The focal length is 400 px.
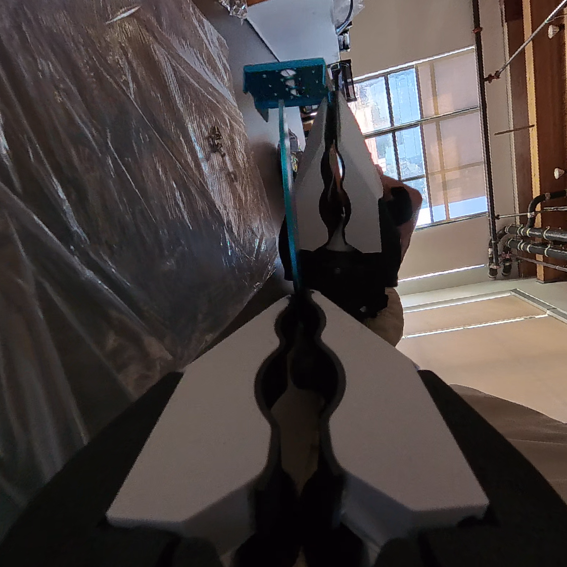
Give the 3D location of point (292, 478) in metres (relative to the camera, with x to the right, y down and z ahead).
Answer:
(0.007, 0.142, 0.271)

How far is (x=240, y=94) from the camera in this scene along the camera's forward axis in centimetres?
35.2

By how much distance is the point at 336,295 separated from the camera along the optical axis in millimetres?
315

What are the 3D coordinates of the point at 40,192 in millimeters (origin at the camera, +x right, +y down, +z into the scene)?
(-62, -22, 111)

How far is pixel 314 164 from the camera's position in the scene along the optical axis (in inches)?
10.23

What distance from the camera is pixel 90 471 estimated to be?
0.070 metres

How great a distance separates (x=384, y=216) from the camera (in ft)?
0.881

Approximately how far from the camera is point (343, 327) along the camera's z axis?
0.361 ft

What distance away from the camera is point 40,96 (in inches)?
4.72

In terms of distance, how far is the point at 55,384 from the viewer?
3.89 inches

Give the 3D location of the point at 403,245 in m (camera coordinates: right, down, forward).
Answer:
(0.091, -0.026, 0.302)

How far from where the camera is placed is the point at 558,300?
14.642 feet

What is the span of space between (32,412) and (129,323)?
0.046 metres
